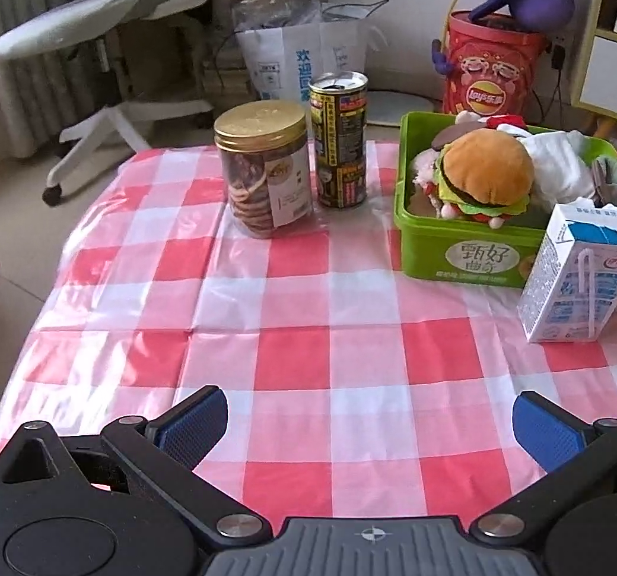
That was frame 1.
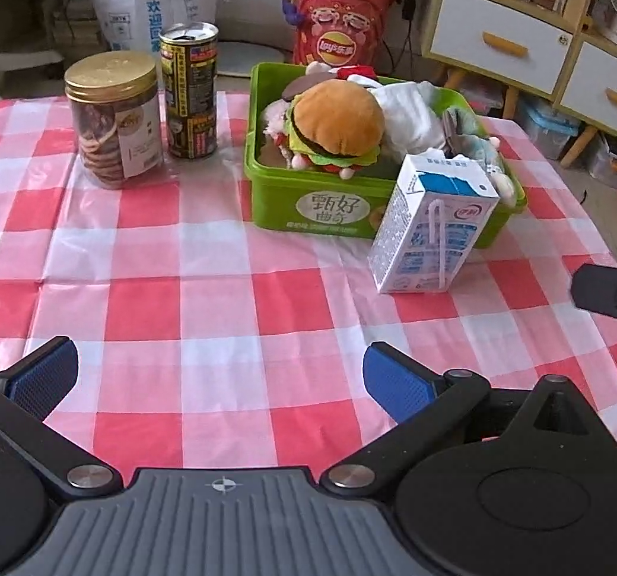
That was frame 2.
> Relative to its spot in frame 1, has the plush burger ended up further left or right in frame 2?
left
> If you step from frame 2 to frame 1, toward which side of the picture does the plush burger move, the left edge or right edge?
right edge
